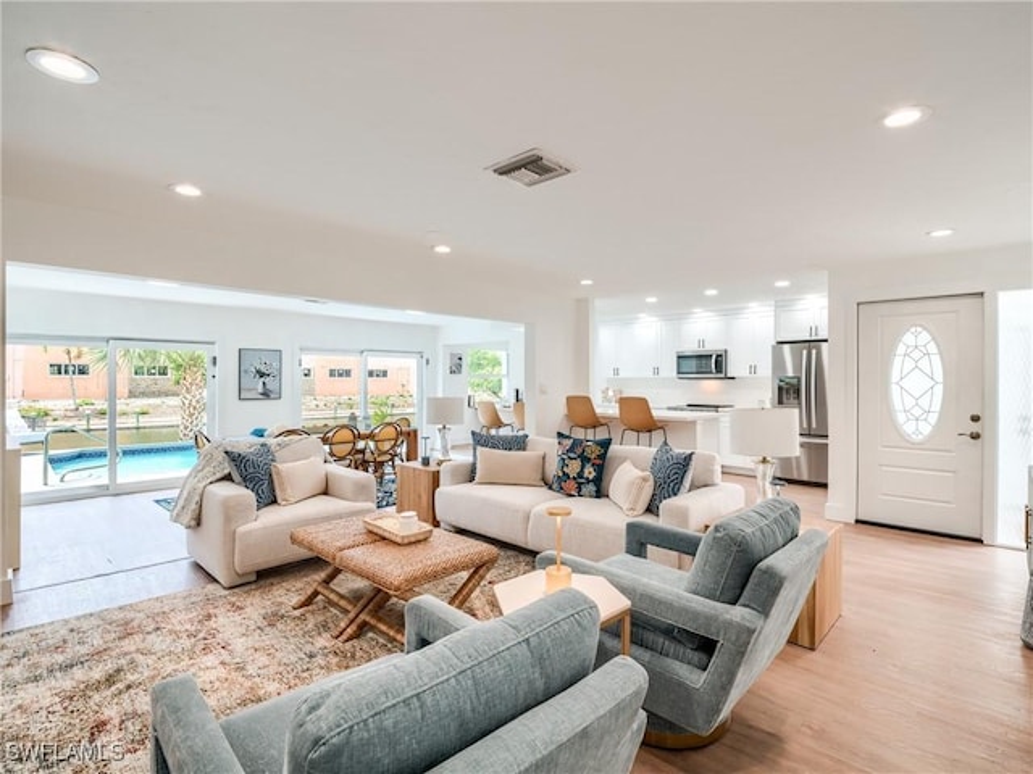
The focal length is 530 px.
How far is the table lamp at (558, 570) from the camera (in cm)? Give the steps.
Edge pixels: (558, 505), (558, 590)
Actual size ≈ 31.6 cm
Apparent size = 590 - 505 = 85 px
Distance = focal length × actual size / apparent size = 530 × 31.6 / 85 = 197.0 cm
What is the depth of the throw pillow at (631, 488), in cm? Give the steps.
Edge pixels: (648, 471), (624, 514)
Actual size ≈ 32.4 cm
Apparent size = √((648 - 624)² + (514 - 471)²) = 49 px
Distance = focal length × actual size / apparent size = 530 × 32.4 / 49 = 350.4 cm
